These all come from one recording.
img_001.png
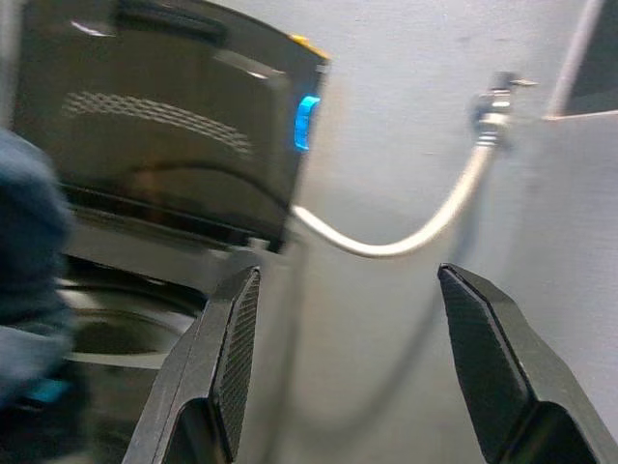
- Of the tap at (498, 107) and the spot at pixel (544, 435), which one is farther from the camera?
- the tap at (498, 107)
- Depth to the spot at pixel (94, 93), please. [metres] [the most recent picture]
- 0.531 m
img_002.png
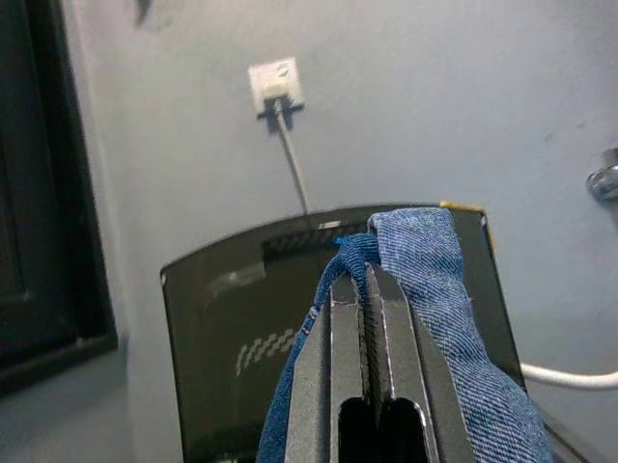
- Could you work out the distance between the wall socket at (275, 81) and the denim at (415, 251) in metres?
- 0.602 m
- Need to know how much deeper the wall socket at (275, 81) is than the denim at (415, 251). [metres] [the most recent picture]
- 0.537 m
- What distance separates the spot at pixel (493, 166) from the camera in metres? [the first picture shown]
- 0.586 m
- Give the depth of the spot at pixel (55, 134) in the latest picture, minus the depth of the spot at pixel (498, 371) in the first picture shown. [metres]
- 0.574 m
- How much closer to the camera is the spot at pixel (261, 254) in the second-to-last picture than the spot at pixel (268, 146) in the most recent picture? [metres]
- 0.147 m
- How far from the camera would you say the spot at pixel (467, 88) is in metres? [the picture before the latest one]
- 0.590 m
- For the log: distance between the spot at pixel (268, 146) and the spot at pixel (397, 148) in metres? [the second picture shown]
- 0.211 m
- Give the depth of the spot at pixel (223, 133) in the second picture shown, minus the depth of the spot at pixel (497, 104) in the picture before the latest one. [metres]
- 0.090 m
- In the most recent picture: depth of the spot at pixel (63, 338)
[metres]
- 0.569 m
